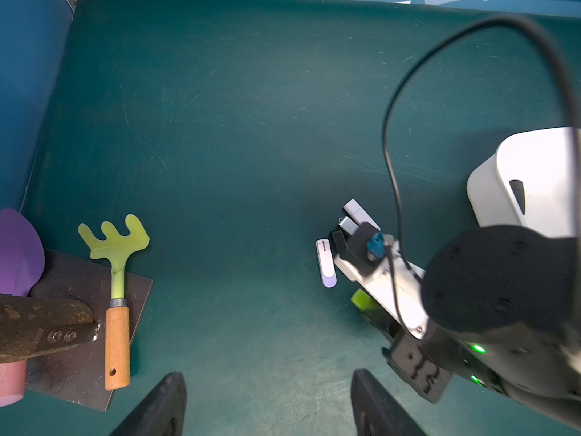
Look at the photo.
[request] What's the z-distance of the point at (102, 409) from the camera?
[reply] ~10 inches
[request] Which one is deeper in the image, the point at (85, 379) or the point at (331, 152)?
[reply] the point at (331, 152)
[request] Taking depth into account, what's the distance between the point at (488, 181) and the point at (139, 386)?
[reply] ~19 inches
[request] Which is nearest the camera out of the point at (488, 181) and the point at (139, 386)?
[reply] the point at (139, 386)
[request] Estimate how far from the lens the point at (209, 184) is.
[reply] ~13 inches
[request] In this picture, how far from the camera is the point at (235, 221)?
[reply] ~13 inches
